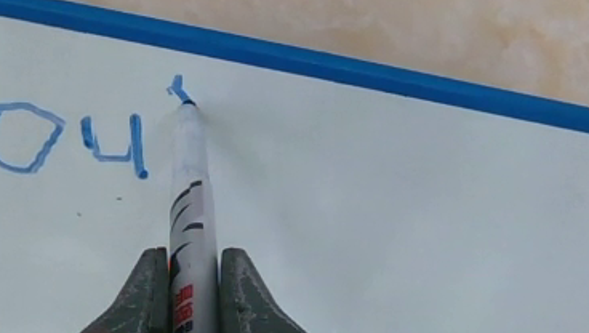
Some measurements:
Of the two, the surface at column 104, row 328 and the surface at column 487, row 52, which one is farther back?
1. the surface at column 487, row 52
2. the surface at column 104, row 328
1
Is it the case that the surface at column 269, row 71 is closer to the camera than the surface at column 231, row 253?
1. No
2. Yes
1
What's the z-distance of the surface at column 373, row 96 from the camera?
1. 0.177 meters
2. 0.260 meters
1
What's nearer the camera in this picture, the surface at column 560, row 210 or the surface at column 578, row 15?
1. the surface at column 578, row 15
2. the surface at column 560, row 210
2
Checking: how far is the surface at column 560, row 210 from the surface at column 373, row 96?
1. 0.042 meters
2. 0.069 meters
2
